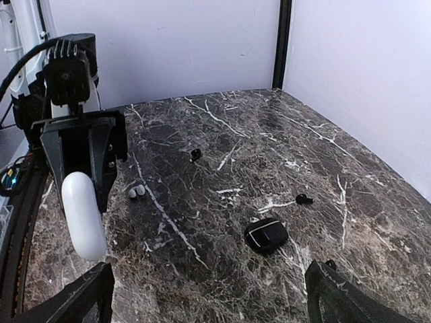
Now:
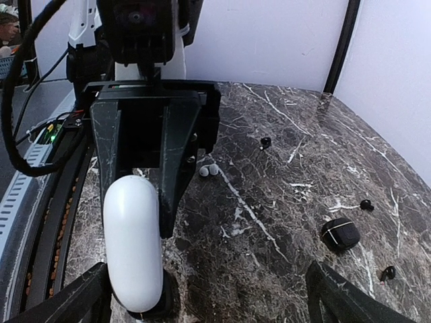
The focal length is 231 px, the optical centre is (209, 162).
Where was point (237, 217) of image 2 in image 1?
[160, 231]
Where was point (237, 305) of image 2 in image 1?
[157, 311]
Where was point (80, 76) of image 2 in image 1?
[27, 122]
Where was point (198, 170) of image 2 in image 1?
[128, 193]
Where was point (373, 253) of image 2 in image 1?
[310, 249]
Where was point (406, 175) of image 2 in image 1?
[358, 157]
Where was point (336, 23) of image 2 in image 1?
[272, 18]
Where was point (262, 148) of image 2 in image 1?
[191, 160]
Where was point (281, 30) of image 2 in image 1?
[215, 37]
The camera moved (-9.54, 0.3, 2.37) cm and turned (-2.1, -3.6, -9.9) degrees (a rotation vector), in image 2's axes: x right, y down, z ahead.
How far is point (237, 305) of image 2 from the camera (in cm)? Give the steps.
Match in image 1: (157, 311)
Lens distortion: too large to triangulate
Depth by eye ~ 19.2 cm
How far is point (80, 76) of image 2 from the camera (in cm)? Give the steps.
Match in image 1: (27, 122)
Lens distortion: too large to triangulate
Depth by eye ~ 35.9 cm
